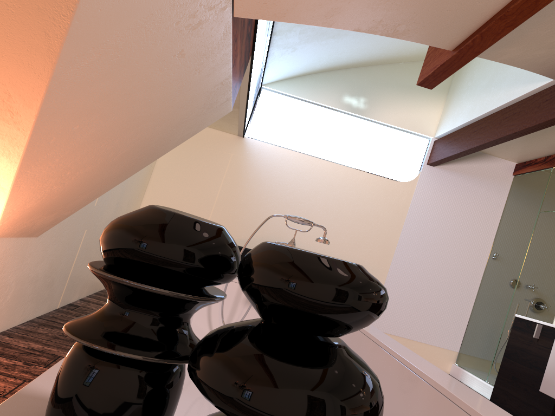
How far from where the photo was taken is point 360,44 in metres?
4.73

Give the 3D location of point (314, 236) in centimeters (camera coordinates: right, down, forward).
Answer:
(41, 10, 529)

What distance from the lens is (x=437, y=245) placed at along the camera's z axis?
213 inches

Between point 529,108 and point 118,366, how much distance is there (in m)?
4.00

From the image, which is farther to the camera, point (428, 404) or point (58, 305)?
point (58, 305)

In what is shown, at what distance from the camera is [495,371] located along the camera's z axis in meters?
4.69

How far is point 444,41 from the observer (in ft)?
7.75

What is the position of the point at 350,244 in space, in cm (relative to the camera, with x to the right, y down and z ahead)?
(81, 19, 533)

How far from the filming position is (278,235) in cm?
526

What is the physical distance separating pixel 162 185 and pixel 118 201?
1002mm

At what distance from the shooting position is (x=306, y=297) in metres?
0.32

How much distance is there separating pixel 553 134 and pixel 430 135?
4.36ft

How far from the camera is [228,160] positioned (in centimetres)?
523

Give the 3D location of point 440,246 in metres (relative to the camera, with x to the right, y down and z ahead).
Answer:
(1.84, 0.21, 5.42)

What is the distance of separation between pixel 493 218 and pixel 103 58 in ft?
16.7

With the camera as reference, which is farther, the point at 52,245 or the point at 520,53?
the point at 52,245

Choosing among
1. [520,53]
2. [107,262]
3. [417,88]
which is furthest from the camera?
[417,88]

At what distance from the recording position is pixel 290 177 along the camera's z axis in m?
5.29

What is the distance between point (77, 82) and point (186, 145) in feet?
12.7

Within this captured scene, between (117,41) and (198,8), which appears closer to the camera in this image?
(117,41)

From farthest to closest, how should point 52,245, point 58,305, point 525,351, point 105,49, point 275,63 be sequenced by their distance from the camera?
1. point 275,63
2. point 58,305
3. point 52,245
4. point 525,351
5. point 105,49

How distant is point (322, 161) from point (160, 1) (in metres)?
4.15

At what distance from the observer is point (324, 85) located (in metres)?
5.39
